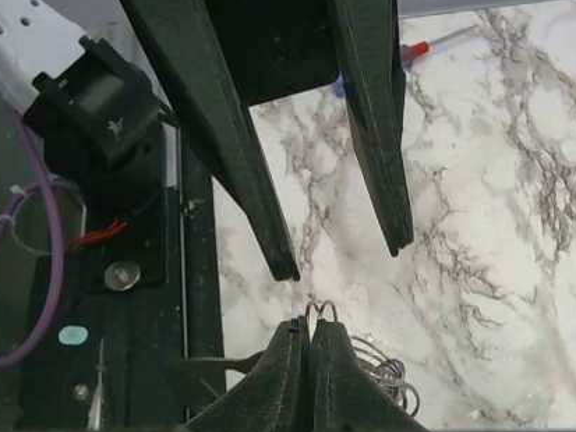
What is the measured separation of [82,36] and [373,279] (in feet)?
0.931

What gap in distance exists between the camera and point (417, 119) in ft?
1.847

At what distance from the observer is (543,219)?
46.9 cm

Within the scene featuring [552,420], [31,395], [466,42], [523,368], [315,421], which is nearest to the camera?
[315,421]

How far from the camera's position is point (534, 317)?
0.412 meters

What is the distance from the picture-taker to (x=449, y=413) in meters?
0.373

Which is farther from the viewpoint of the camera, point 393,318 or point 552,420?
point 393,318

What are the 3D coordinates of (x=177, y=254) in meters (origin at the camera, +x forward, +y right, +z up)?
(0.487, -0.095, -0.034)

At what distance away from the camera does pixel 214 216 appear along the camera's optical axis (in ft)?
1.689

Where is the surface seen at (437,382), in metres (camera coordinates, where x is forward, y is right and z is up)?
(0.389, 0.110, -0.123)

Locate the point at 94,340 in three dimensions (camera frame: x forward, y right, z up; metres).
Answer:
(0.439, -0.152, -0.099)

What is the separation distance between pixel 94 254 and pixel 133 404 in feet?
0.471

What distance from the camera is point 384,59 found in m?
0.144

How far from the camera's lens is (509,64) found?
0.604m

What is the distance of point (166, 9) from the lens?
0.474 feet

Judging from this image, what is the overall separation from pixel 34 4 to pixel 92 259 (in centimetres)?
19.9

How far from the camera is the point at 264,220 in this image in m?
0.147

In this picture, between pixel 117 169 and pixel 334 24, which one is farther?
pixel 117 169

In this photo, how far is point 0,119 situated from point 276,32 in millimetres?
526

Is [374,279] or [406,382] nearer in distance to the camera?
[406,382]

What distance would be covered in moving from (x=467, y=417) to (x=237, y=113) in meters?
0.313

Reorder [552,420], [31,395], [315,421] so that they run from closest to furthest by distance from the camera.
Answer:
1. [315,421]
2. [552,420]
3. [31,395]

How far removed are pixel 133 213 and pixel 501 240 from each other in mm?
325
